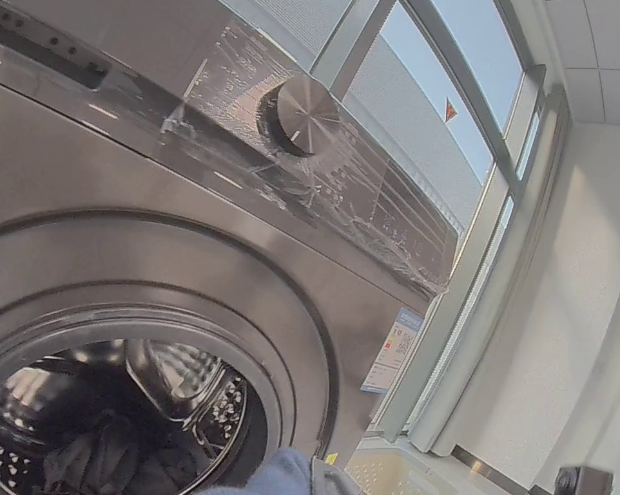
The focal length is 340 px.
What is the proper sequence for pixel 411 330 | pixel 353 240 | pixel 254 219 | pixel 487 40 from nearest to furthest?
pixel 254 219 < pixel 353 240 < pixel 411 330 < pixel 487 40

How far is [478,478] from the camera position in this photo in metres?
1.79

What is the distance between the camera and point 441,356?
2.01 meters

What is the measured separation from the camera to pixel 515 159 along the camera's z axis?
6.895 ft

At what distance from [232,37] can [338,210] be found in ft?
0.51

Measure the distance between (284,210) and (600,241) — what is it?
104.40 inches

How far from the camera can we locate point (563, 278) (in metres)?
2.00

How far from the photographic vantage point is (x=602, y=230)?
6.350ft

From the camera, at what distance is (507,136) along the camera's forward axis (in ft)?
6.99

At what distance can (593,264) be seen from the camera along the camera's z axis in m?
1.91

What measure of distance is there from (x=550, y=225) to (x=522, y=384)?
1172mm

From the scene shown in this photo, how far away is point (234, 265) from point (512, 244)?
2.31 meters

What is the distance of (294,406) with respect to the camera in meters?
0.33

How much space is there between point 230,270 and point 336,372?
0.569 feet

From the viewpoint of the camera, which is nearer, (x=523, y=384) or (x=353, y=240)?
(x=353, y=240)

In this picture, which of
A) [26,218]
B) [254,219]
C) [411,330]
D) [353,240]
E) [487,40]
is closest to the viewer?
[26,218]

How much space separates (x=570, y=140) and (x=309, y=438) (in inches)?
120.67

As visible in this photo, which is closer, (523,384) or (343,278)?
(343,278)

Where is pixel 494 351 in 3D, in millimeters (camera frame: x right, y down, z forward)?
(1304, 705, 2102)

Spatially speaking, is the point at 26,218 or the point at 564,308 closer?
the point at 26,218

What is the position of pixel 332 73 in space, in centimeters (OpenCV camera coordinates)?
(7.9, -58.6, 106.4)

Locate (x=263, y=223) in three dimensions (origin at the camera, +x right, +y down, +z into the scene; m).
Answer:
(-0.035, -0.019, 0.249)

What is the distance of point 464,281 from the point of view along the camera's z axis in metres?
2.01
